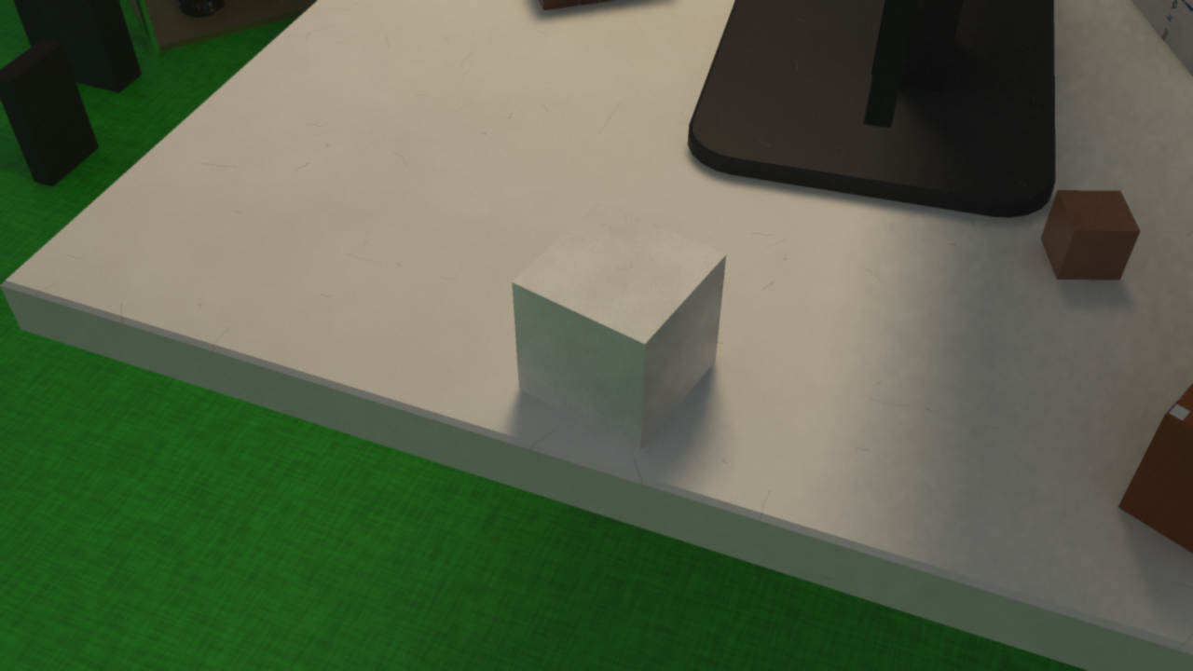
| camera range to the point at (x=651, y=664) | 54 inches |
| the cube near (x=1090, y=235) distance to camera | 19 inches |
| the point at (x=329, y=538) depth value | 59 inches |
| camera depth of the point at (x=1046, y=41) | 24 inches |
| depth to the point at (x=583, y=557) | 58 inches |
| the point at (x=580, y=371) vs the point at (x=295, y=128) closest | the point at (x=580, y=371) |
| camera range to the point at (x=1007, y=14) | 25 inches |
